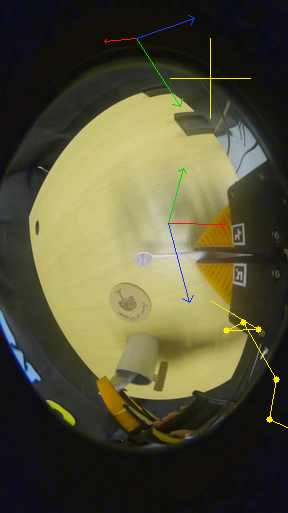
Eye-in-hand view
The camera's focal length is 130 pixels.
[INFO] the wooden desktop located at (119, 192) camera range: 0.194 m
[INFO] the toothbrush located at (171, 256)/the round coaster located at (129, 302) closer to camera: The toothbrush
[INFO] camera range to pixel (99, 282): 0.245 m
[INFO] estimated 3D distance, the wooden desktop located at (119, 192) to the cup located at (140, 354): 0.293 m
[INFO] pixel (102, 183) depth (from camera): 0.198 m
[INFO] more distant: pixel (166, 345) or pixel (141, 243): Pixel (166, 345)
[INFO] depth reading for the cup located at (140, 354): 0.187 m
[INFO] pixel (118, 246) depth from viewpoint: 0.215 m
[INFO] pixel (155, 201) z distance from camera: 0.184 m
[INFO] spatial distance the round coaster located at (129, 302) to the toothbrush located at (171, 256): 0.138 m
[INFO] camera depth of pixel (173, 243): 0.191 m
